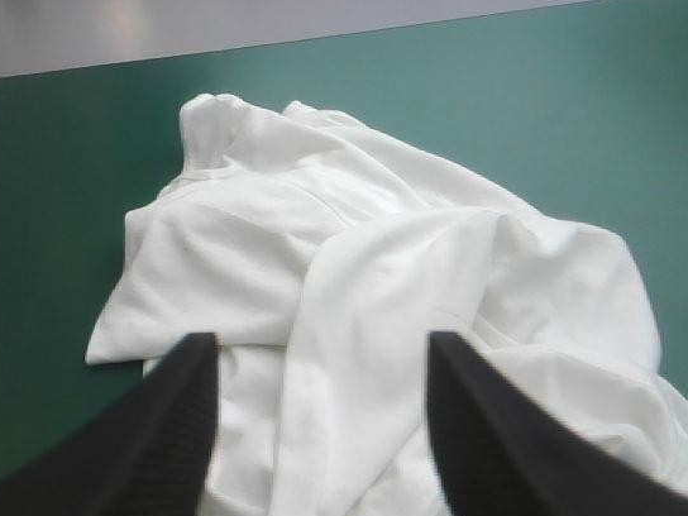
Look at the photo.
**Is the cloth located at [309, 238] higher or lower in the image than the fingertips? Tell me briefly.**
In the image, the cloth located at [309, 238] appears higher than the fingertips.

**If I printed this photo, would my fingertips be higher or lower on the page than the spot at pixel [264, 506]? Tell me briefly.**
In the photo, the fingertips appear higher than the spot at pixel [264, 506].

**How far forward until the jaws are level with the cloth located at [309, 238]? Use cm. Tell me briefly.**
Looks like 25.9 cm.

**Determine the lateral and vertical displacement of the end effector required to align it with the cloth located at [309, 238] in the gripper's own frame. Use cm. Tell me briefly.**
Move 0.6 cm left and 8.3 cm down.

